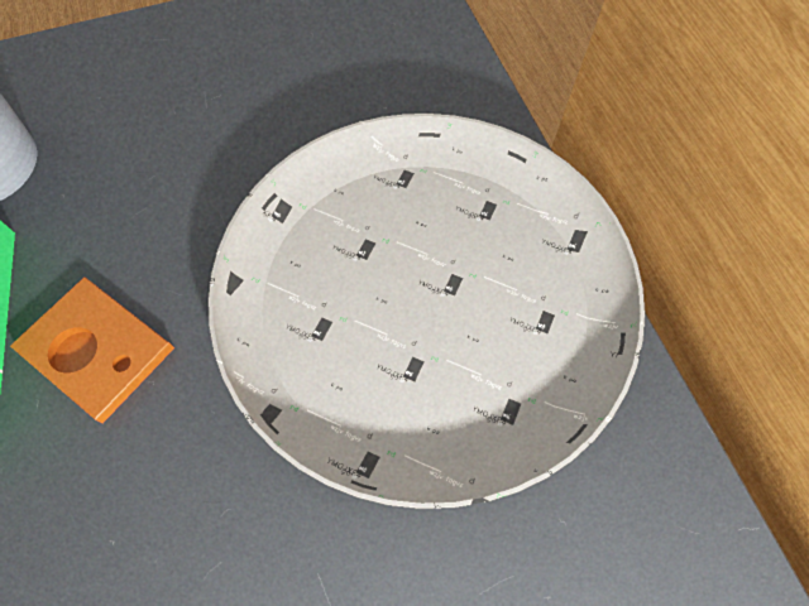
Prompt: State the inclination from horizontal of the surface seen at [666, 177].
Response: approximately 90 deg

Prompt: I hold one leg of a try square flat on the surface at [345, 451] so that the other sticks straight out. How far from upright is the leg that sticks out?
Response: approximately 25 deg

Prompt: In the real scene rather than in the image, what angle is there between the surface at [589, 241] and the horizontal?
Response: approximately 33 deg

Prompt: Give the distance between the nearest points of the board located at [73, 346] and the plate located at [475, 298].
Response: approximately 30 mm

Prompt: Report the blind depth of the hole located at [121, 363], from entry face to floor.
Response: approximately 6 mm

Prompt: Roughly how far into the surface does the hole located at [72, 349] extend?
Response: approximately 7 mm

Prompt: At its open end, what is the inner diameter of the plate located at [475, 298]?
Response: approximately 231 mm

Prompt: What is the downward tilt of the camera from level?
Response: approximately 66 deg

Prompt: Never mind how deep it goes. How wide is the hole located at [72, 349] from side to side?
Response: approximately 26 mm

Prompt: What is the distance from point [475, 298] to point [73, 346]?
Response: approximately 229 mm

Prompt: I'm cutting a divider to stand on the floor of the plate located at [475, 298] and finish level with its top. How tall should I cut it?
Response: approximately 23 mm

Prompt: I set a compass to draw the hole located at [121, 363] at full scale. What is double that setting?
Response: approximately 10 mm

